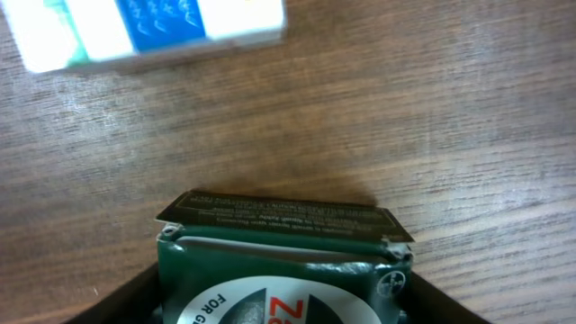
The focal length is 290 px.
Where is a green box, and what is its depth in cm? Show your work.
Location: (273, 261)
Edges: (158, 257), (411, 257)
Size in pixels = 411 - 158 = 253 px
Physical size ≈ 6.0 cm
Depth = focal length · physical size / size in pixels = 290 · 6.0 / 253 = 6.9 cm
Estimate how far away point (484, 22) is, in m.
0.078
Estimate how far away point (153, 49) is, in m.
0.055
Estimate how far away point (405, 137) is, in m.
0.087
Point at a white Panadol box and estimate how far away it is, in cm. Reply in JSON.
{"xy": [73, 32], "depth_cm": 5.3}
